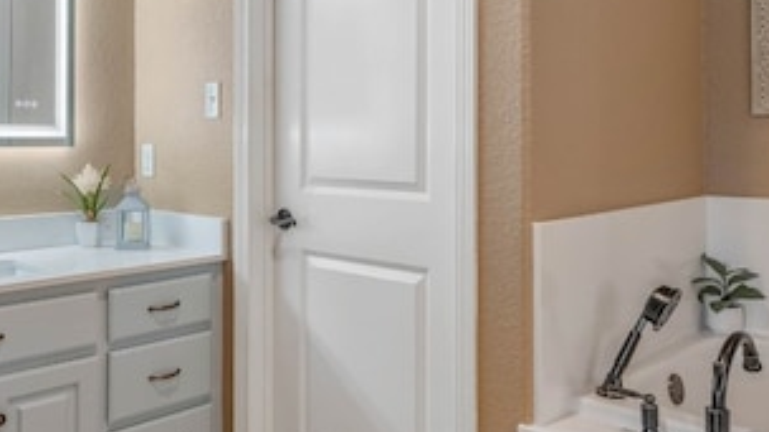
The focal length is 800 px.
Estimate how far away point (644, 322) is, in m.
1.819
